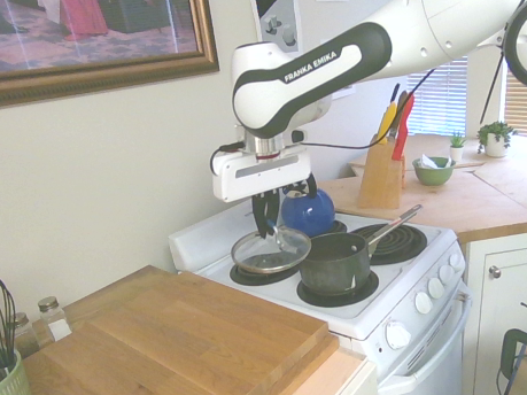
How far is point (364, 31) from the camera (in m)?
0.580
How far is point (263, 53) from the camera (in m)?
0.750
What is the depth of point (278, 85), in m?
0.643
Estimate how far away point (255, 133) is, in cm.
69.4
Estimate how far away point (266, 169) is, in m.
0.848
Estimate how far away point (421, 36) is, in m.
0.577
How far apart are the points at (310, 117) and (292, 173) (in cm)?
17.1
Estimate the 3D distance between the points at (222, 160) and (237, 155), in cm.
2.8
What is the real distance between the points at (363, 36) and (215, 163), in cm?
34.5
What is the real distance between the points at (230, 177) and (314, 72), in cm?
26.7
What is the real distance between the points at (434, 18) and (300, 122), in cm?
25.5
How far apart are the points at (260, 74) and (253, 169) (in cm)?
21.4
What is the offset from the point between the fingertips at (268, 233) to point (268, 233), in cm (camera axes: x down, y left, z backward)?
0.0, -0.2, 1.4
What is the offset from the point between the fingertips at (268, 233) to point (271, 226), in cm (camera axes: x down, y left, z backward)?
-1.4, -0.9, 1.2
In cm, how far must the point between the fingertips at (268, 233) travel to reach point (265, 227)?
2.5
